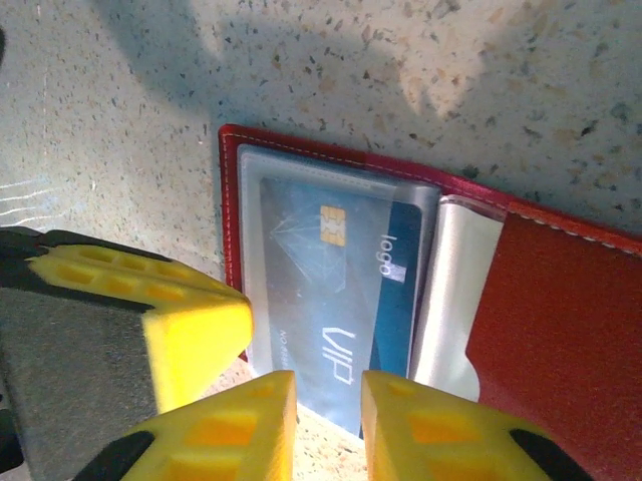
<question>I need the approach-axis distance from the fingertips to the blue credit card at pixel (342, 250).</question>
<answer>3.1 centimetres</answer>
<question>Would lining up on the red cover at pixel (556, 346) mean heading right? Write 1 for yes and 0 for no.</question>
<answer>1</answer>
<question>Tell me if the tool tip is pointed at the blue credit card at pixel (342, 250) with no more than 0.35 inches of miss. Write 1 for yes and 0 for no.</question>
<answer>0</answer>
